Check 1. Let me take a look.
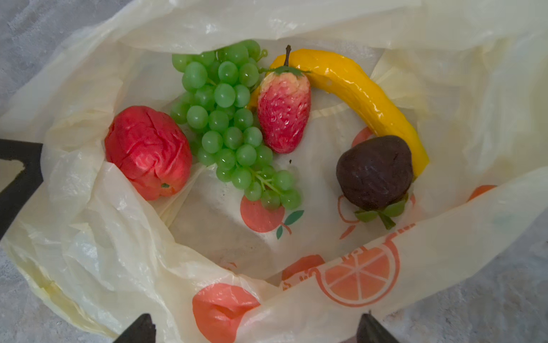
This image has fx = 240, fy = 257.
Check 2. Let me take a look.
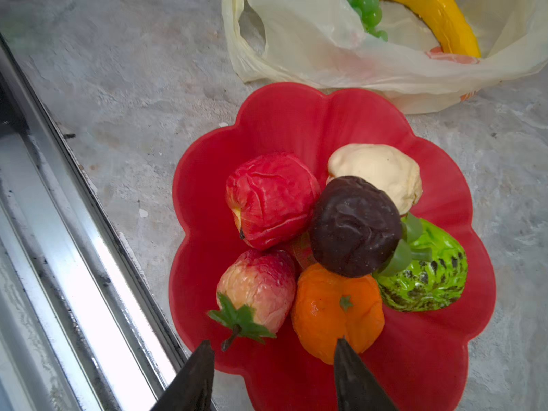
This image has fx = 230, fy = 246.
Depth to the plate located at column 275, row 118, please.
20.8cm
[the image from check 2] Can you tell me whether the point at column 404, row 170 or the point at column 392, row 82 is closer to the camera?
the point at column 404, row 170
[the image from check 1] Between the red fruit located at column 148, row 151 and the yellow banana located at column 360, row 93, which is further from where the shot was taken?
the yellow banana
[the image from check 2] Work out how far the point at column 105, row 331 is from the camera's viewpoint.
16.6cm
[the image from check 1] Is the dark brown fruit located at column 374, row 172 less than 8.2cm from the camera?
no
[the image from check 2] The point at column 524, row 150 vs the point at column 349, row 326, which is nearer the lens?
the point at column 349, row 326
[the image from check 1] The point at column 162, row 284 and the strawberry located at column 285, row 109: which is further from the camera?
the strawberry located at column 285, row 109
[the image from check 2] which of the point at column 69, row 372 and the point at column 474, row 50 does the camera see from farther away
the point at column 474, row 50
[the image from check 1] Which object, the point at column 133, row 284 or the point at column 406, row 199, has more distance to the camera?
the point at column 406, row 199
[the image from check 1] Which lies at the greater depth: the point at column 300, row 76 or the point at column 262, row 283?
the point at column 300, row 76
